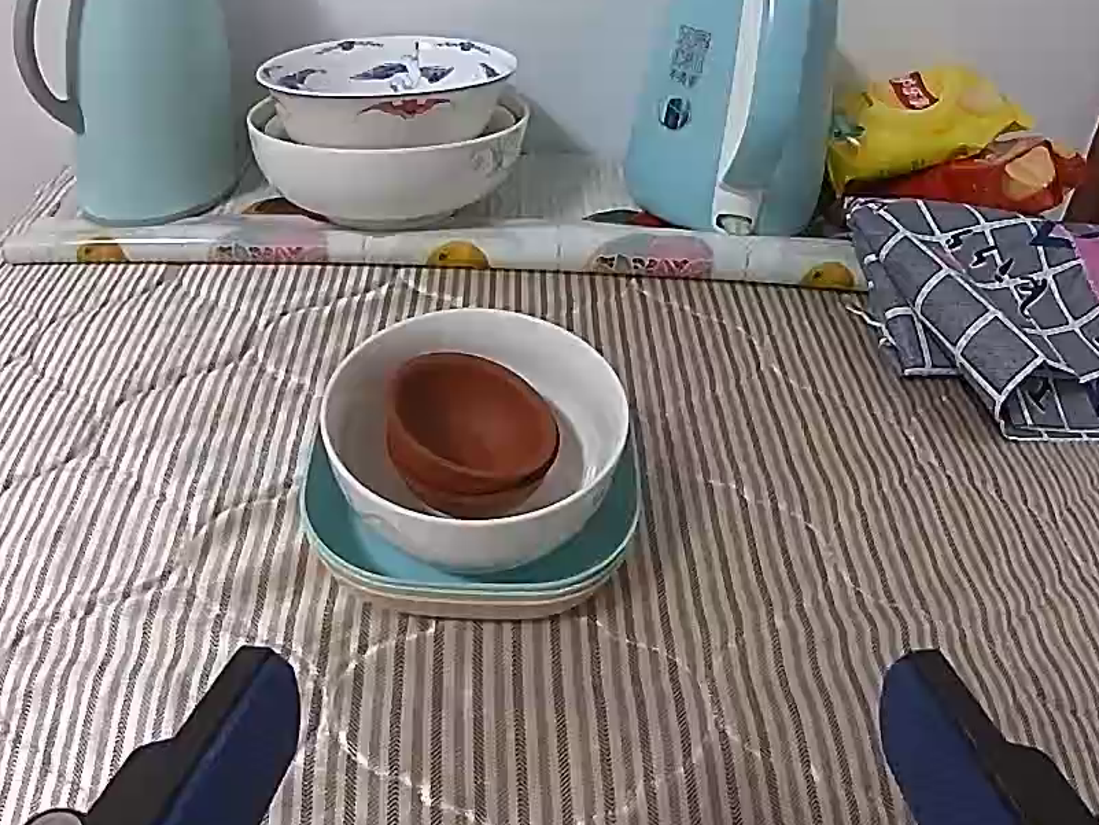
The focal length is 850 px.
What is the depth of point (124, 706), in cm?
29.1
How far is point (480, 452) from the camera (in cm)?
34.6
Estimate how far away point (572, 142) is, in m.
0.690
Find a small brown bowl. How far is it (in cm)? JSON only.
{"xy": [469, 435], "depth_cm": 35.0}
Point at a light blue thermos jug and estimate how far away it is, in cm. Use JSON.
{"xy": [150, 107], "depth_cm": 48.8}
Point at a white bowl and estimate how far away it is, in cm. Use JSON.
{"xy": [570, 374], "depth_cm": 36.5}
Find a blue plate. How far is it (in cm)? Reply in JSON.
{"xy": [332, 529], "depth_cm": 32.8}
